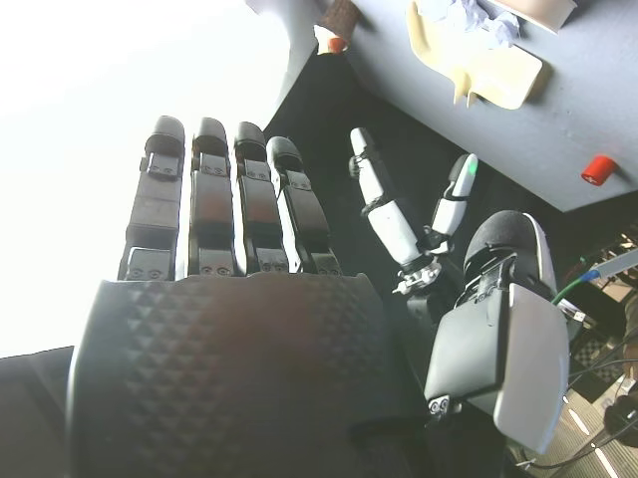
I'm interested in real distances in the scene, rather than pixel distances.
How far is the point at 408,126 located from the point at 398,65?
0.690 feet

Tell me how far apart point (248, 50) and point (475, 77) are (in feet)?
1.15

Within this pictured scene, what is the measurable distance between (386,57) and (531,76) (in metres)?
0.30

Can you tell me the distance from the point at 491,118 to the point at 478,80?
11.6 cm

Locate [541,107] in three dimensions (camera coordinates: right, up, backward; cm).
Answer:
(29.6, 20.0, -40.8)

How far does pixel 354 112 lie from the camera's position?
767 mm

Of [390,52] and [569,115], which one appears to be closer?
[569,115]

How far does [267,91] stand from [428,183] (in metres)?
0.43

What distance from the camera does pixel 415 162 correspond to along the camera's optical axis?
772mm

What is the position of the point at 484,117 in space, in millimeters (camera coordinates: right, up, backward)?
(287, 244, -544)

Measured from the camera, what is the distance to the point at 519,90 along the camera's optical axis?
0.40 metres

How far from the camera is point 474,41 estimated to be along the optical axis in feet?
1.24

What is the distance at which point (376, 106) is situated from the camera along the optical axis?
0.77 meters

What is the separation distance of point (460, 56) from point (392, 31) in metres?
0.13

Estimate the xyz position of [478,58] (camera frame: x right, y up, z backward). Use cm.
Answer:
(20.6, 26.0, -40.1)

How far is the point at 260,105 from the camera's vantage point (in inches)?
22.77

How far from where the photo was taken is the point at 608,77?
289 millimetres

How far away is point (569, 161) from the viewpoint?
18.94 inches

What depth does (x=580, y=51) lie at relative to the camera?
0.937 feet
